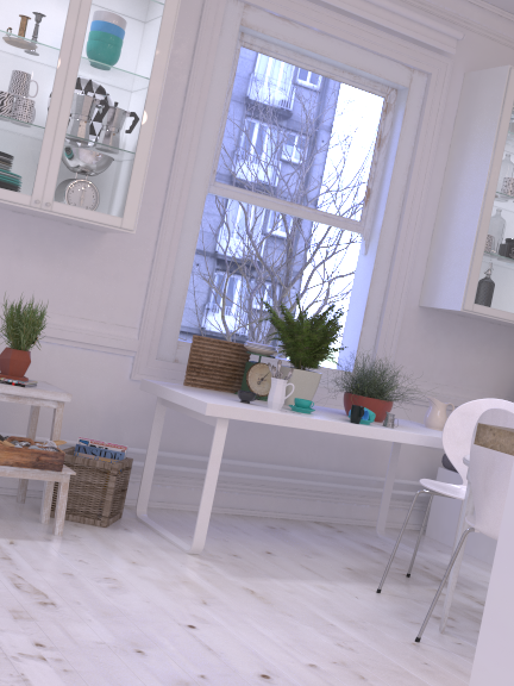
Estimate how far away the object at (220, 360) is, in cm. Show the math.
Endpoints: (188, 359), (244, 370)
Actual size ≈ 26.8 cm
Apparent size = √((244 − 188)² + (370 − 359)²) = 57 px
Focal length ≈ 1060 px
Depth = focal length × actual size ÷ apparent size = 1060 × 26.8 ÷ 57 = 498.4 cm
